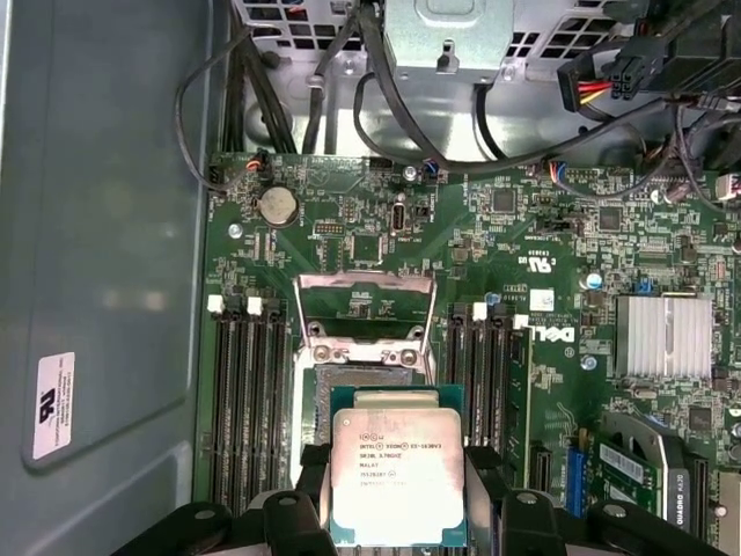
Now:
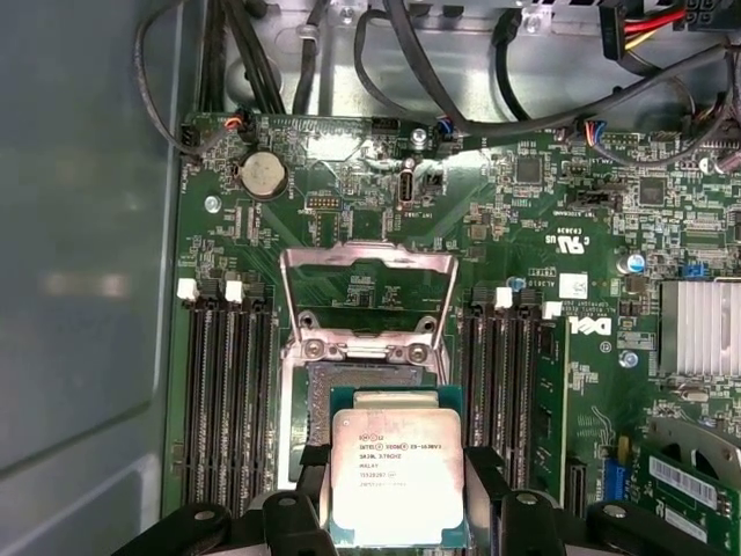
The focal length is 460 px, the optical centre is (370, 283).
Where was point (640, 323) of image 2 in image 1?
[599, 332]
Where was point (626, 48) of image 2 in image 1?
[582, 102]
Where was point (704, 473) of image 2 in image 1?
[638, 455]
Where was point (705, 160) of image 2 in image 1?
[656, 192]
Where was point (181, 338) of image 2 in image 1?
[209, 344]
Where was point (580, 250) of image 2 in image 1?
[548, 269]
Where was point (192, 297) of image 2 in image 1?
[219, 310]
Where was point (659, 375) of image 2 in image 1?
[615, 376]
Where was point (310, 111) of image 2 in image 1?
[318, 149]
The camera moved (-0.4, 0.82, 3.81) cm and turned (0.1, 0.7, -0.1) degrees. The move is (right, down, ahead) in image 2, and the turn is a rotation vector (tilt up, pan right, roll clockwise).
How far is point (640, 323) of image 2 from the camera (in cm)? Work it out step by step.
Match in image 1: (599, 332)
Lens distortion: small
With the camera's turn undone = (599, 332) rotated by (-0.1, -0.7, 0.1) degrees = (592, 333)
Disparity in x = 592 - 640 = -48 px
Pixels from centre = 592 - 370 = 222 px
Depth = (focal length * move right - pixels from centre * move ahead) / disparity = (460 * (-0.4) - 222 * 3.81) / (-48) = (-184 - 845.82) / (-48) = -1029.82 / (-48) = 21.5 cm
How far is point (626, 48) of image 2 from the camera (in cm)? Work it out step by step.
Match in image 1: (582, 102)
Lens distortion: small
With the camera's turn undone = (582, 102) rotated by (-0.1, -0.7, 0.1) degrees = (575, 104)
Disparity in y = 104 - 48 = 56 px
Pixels from centre = 104 - 283 = -179 px
Depth = (focal length * move down - pixels from centre * move ahead) / disparity = (460 * 0.82 - (-179) * 3.81) / 56 = (377.2 - (-681.99)) / 56 = 1059.19 / 56 = 18.9 cm
